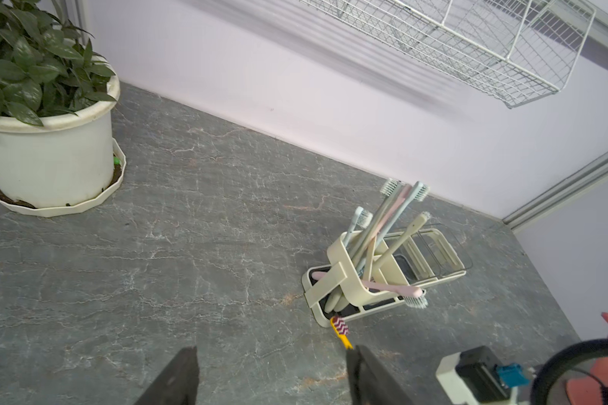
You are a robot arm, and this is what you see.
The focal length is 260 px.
Please estimate the fingertips' distance from the toothbrush at (338, 322). Report lengths in cm. ~29.5 centimeters
